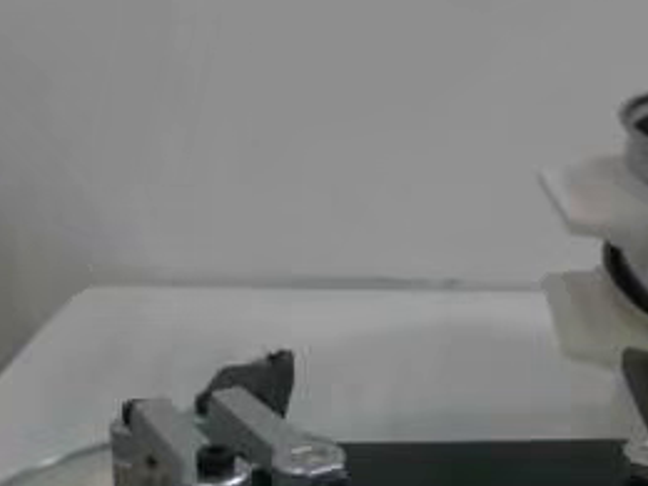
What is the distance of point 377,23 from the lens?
0.661m

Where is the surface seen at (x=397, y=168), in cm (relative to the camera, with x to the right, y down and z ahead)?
(6.5, -6.5, 70.4)

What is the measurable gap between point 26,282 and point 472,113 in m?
0.430

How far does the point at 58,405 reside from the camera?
57.0 centimetres

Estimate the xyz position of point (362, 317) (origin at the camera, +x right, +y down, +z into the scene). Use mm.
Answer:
(34, 60, 683)

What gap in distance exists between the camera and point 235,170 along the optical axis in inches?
28.37

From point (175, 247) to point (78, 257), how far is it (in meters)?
0.089

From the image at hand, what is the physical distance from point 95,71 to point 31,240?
168mm

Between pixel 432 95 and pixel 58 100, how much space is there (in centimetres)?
31.7

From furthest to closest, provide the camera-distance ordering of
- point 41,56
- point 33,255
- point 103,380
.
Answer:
1. point 33,255
2. point 41,56
3. point 103,380

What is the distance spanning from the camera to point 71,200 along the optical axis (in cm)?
74.6

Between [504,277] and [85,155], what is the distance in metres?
0.382

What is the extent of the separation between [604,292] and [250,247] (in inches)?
16.69

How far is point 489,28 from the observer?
652 mm

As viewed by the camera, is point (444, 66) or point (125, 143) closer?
point (444, 66)

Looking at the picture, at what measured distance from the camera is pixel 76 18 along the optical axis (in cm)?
68.8

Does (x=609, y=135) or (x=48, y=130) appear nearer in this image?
(x=609, y=135)

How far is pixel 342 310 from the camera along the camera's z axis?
69.4 cm

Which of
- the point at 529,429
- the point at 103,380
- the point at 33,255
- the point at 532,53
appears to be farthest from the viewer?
the point at 33,255

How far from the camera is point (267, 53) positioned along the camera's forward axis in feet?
2.235

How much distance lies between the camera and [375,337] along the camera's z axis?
2.132 ft

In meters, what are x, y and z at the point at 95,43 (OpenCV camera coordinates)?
(-0.188, -0.166, 0.694)

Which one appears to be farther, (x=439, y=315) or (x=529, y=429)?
(x=439, y=315)
